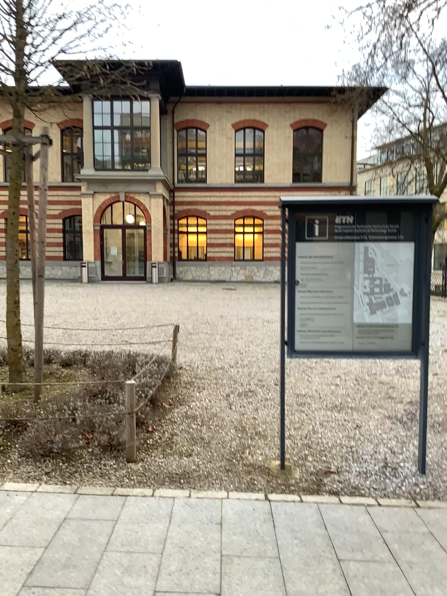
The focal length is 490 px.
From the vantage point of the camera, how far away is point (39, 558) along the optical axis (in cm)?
241

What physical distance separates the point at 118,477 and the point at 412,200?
110 inches

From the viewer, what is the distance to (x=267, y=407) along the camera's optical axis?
4836 millimetres

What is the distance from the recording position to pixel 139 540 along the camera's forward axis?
2.61 m

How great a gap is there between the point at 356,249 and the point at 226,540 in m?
2.10

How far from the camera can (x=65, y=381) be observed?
15.9 feet

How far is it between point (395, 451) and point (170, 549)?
215cm

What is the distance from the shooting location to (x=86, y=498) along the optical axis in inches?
121

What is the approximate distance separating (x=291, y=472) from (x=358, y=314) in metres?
1.25

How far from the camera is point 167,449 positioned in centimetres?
388

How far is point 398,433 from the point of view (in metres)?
4.26

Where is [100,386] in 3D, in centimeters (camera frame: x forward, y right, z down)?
(483, -120, 93)

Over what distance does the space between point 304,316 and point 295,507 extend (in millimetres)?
1286

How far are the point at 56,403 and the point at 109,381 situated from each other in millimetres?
697

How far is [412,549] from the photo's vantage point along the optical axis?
2.63 metres

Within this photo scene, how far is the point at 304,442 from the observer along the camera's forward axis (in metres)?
4.12

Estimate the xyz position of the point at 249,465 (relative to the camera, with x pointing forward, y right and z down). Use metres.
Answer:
(3.65, 0.20, 1.29)

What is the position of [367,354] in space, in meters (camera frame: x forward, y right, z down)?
(3.56, 1.05, 0.45)
